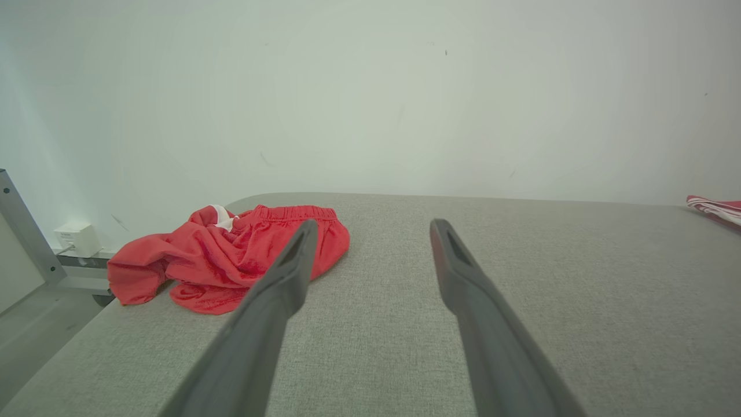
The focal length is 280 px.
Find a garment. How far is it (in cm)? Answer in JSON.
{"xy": [220, 251], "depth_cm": 27.4}
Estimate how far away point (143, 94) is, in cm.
61.8
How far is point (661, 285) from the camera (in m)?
0.283
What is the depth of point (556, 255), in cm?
32.8
